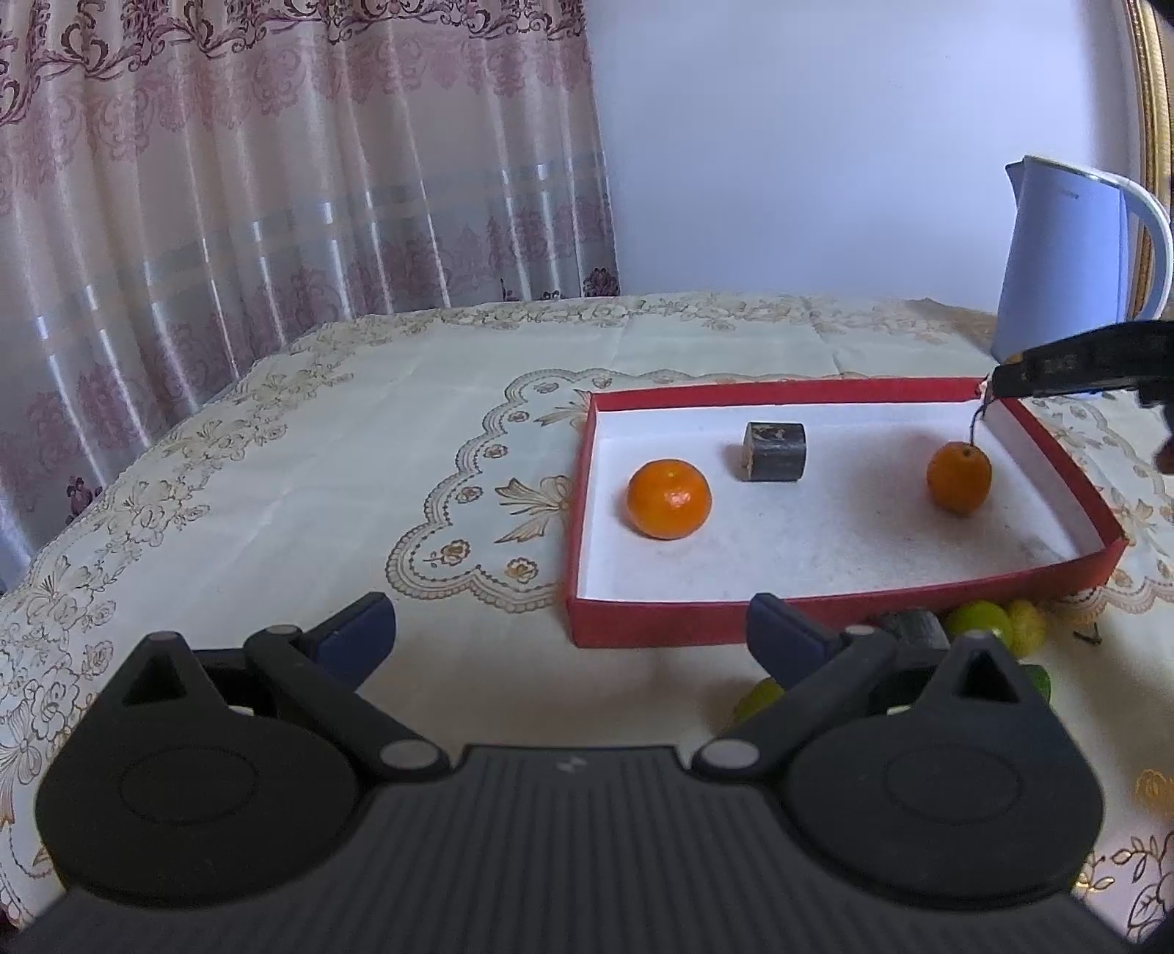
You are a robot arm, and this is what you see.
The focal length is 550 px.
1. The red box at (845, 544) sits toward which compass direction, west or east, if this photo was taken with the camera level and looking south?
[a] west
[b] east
a
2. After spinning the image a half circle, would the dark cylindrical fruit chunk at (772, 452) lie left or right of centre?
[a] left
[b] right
a
